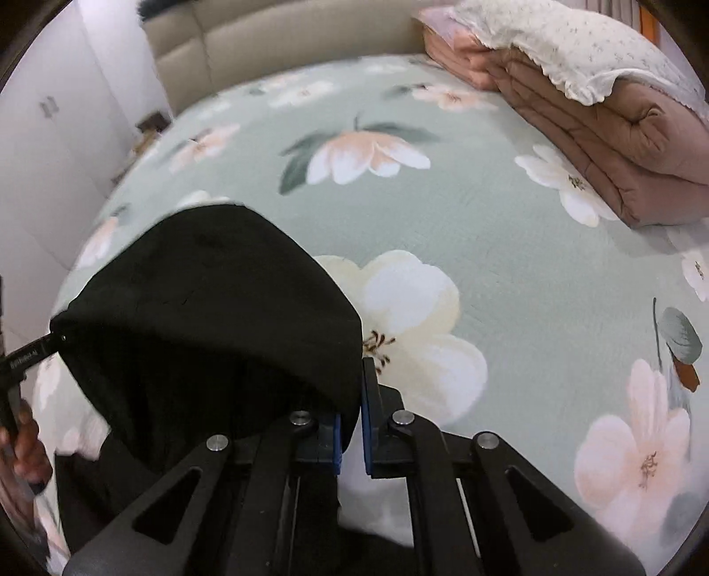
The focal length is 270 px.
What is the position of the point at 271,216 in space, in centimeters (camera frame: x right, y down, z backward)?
(-9.9, -9.5, -30.7)

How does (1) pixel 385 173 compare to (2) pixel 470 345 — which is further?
(1) pixel 385 173

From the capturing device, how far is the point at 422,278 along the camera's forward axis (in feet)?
0.760

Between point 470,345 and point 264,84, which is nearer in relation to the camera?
point 470,345

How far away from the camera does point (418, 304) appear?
219 mm

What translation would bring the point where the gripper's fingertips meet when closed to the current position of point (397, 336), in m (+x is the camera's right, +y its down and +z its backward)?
(0.032, -0.005, -0.078)

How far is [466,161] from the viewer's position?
1.043 ft

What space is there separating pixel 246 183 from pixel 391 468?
0.406 metres

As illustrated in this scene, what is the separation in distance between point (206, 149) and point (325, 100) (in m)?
0.299

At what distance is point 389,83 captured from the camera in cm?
55.0

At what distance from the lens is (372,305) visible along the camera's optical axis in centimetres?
22.5

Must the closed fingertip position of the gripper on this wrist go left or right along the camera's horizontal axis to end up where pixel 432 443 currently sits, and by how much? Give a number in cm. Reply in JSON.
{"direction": "right", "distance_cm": 2.0}

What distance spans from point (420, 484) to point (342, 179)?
1.102ft

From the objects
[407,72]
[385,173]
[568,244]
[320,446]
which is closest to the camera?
[320,446]

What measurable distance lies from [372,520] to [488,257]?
0.238m

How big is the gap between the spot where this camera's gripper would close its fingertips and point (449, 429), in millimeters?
93

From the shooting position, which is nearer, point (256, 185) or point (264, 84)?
point (256, 185)

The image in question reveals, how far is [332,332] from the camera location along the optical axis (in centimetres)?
12.3

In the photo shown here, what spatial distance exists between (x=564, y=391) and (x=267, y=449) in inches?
8.41

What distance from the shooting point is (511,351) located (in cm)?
18.5

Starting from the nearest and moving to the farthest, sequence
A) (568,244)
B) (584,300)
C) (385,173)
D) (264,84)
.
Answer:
1. (584,300)
2. (568,244)
3. (385,173)
4. (264,84)

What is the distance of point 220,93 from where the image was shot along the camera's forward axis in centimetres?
85.6

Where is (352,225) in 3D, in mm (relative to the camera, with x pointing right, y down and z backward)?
(-2, -72, -277)

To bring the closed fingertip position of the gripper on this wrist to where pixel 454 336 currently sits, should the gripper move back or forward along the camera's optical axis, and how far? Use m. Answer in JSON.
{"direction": "forward", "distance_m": 0.070}

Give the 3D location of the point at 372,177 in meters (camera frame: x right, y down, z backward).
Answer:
(0.022, -0.148, -0.319)

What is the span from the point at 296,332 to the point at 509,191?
1.002 feet

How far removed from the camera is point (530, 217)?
25.2 centimetres
